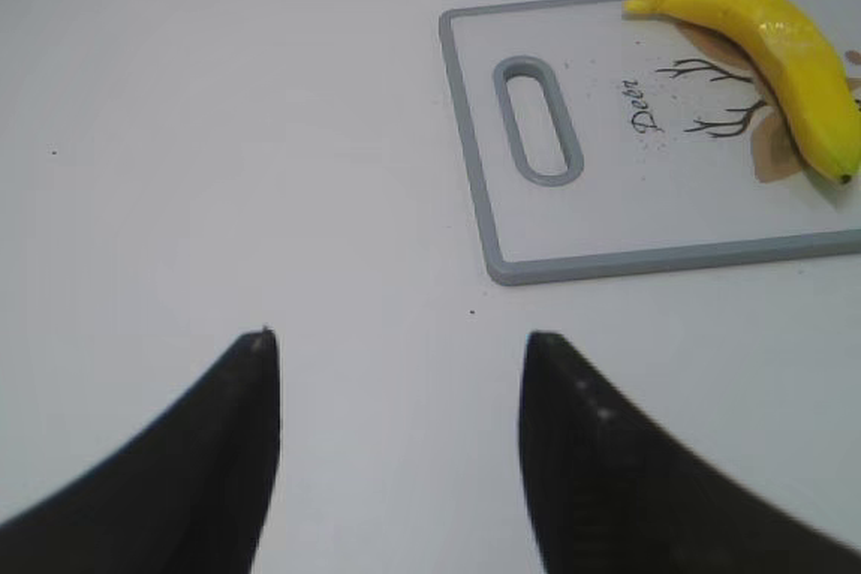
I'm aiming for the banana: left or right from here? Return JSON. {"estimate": "right"}
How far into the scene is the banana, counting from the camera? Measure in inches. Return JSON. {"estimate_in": 16.9}
